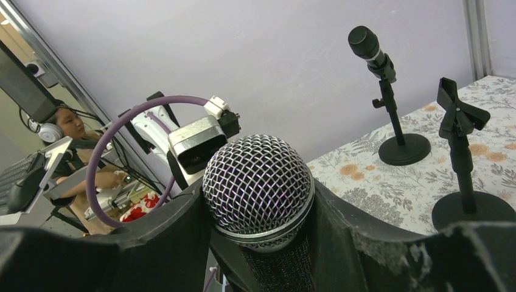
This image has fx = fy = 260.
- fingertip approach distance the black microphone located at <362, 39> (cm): 34.3
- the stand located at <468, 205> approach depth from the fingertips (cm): 11.4
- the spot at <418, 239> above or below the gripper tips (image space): below
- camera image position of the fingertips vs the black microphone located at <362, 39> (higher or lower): lower
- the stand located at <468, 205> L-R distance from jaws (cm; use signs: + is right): 32.9
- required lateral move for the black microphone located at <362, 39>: right
